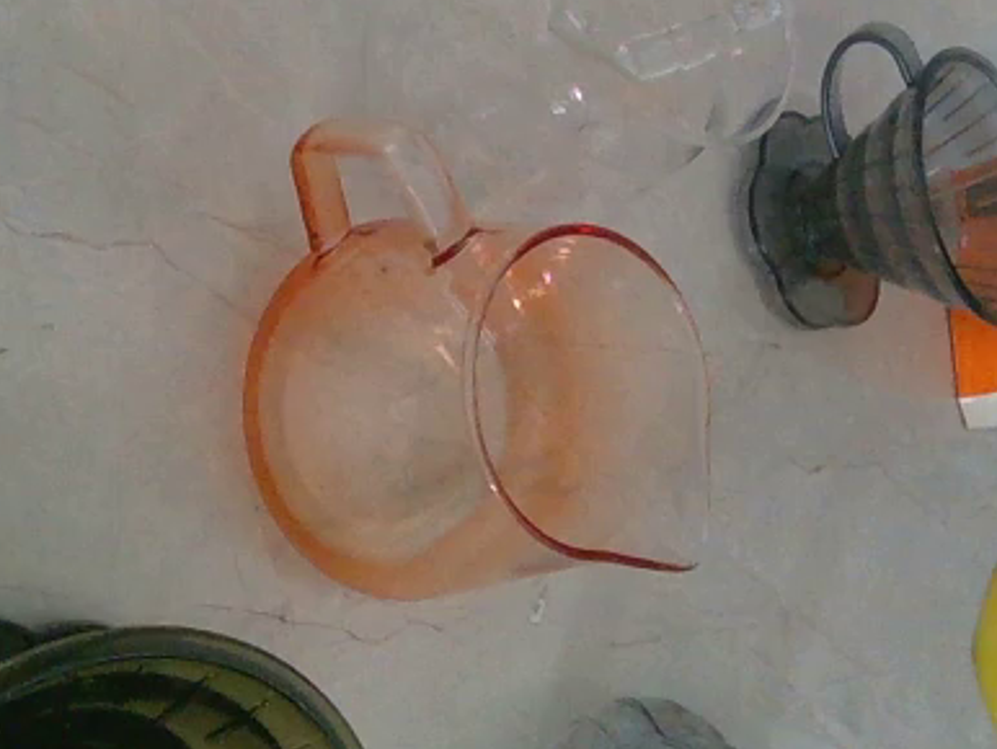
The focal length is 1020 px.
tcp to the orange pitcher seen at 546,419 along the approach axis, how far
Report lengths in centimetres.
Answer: 19.3 cm.
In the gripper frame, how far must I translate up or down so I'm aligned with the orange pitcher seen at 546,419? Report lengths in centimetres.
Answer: Down 12.1 cm.
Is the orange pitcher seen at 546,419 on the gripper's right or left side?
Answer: Right.
